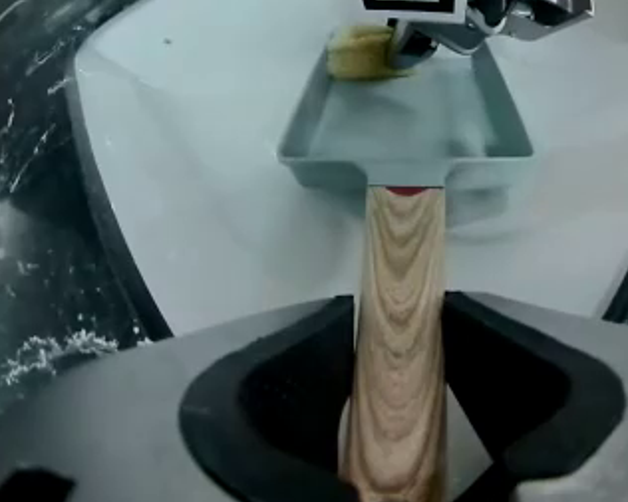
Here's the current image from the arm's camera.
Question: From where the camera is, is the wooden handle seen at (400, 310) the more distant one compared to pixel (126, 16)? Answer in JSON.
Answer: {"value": false}

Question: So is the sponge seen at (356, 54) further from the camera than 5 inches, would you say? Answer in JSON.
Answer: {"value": true}

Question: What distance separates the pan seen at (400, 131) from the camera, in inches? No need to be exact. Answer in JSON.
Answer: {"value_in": 8}

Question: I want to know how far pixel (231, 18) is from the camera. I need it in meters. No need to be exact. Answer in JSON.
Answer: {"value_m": 0.20}

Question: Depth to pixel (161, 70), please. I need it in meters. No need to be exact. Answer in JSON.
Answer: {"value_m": 0.21}

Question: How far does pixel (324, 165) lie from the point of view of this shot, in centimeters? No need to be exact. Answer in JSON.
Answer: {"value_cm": 17}

